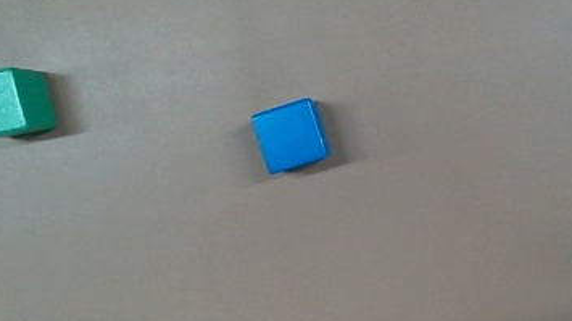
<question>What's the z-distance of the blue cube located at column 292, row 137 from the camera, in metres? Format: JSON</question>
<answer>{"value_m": 0.498}</answer>
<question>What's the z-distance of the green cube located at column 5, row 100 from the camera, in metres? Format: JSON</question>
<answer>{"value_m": 0.499}</answer>
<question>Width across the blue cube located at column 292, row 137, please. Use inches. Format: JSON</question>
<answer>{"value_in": 2.1}</answer>
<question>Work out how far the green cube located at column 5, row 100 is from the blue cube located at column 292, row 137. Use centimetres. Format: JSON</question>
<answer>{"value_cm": 23.4}</answer>
